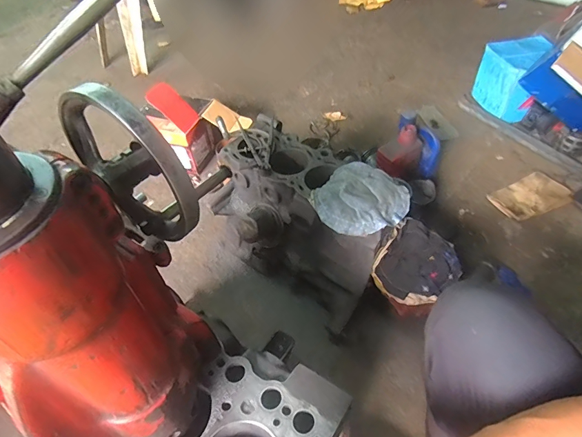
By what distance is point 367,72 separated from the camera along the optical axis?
158.9 centimetres

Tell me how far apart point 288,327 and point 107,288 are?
2.138 feet

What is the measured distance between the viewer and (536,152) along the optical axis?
1.172 m

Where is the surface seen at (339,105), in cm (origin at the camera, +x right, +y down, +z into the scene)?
(18.2, -41.9, 143.3)

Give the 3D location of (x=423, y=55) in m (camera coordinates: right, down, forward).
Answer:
(0.579, -0.711, 1.672)

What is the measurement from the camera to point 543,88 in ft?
3.602

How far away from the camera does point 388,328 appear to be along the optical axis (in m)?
0.824

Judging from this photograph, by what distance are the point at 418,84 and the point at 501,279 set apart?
0.940m

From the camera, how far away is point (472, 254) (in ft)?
3.031

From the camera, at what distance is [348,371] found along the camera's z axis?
2.576ft

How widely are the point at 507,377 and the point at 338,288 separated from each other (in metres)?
0.494

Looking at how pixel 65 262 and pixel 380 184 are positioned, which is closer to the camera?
pixel 65 262

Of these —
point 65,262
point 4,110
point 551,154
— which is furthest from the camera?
point 551,154

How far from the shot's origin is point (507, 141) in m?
1.227

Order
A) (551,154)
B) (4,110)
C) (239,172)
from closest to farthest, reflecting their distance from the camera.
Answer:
(4,110) < (239,172) < (551,154)

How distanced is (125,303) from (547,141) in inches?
51.19

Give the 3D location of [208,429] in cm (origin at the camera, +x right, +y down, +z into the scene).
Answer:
(-9.7, 24.9, 45.5)

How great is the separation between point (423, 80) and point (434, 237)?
1002mm

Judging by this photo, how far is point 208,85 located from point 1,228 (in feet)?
5.397

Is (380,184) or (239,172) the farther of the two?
(239,172)

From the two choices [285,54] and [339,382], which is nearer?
[339,382]

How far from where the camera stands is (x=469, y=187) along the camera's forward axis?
1114 millimetres

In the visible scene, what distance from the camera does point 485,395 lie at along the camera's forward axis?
358 mm
